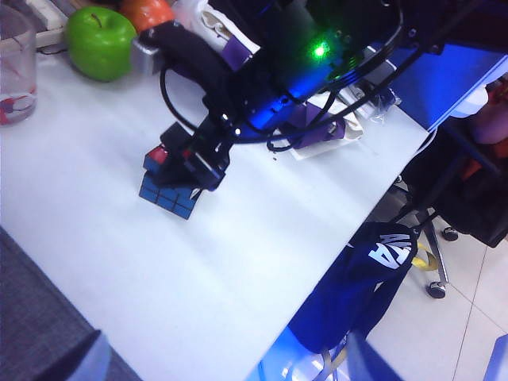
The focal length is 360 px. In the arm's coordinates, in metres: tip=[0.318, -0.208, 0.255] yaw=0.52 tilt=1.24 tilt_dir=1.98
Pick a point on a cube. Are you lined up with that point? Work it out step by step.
Cube: pixel (167, 190)
Spot straight below the gripper: below the image
Gap right in the image ≈ -0.025 m
Gap up in the image ≈ 0.206 m
Image right, in the arm's axes = (cos(yaw), sin(yaw)) = (cos(0.52), sin(0.52)) = (0.868, 0.497)
Image up, in the arm's axes = (-sin(yaw), cos(yaw)) = (-0.497, 0.868)
Move = gap right * image right + gap up * image up = -0.025 * (0.868, 0.497) + 0.206 * (-0.497, 0.868) = (-0.124, 0.166) m
Goal = tip + move = (0.318, -0.208) + (-0.124, 0.166) = (0.194, -0.042) m
Distance to move = sqrt((-0.124)^2 + 0.166^2) = 0.207 m
Lined up (within 0.02 m)? 0.207 >= 0.02, so no
